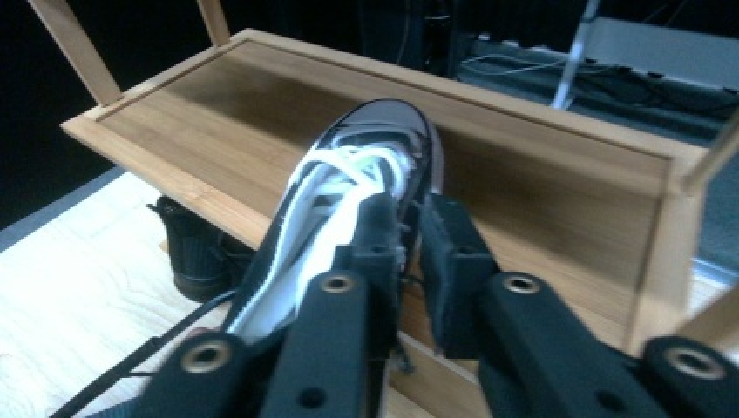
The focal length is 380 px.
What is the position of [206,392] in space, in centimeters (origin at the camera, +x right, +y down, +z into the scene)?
(-2.2, 2.5, 5.1)

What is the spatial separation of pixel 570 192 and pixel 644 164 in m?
0.063

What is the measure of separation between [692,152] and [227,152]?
33.6 centimetres

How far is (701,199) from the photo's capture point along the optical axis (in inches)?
9.07

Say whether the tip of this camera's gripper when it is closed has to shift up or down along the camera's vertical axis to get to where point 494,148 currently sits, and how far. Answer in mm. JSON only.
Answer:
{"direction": "up", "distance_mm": 51}

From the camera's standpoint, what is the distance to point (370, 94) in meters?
0.341

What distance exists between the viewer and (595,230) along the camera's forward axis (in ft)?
0.734

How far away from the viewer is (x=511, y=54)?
1.948 m

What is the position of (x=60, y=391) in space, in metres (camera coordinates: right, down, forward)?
(-0.299, 0.178, 0.365)

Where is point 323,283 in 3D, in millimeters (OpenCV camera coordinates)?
(-9, 14, 72)

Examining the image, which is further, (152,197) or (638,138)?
(152,197)

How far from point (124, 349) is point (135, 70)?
100.8cm

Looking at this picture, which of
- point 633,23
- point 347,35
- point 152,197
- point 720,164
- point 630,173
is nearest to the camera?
point 720,164

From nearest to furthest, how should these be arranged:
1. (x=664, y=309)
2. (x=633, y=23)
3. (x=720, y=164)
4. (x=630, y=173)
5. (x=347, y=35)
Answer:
1. (x=664, y=309)
2. (x=720, y=164)
3. (x=630, y=173)
4. (x=633, y=23)
5. (x=347, y=35)

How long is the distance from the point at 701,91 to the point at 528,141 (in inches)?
79.68

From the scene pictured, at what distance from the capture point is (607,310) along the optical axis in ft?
0.621

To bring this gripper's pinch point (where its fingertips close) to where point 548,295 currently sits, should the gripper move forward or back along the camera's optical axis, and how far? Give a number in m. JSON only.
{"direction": "back", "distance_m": 0.045}

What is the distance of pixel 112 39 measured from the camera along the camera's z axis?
1.029 meters

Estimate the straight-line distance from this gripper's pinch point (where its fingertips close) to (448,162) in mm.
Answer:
173

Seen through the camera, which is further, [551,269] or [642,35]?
[642,35]

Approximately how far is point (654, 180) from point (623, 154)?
1.14 inches

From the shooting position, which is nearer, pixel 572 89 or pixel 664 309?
pixel 664 309

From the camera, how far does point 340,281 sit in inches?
2.87

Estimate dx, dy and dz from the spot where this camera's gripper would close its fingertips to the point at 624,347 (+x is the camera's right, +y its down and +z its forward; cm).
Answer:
(11.1, 5.9, 6.3)

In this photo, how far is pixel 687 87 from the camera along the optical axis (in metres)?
1.711

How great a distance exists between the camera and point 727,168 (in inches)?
53.95

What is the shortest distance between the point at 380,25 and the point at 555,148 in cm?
144.9
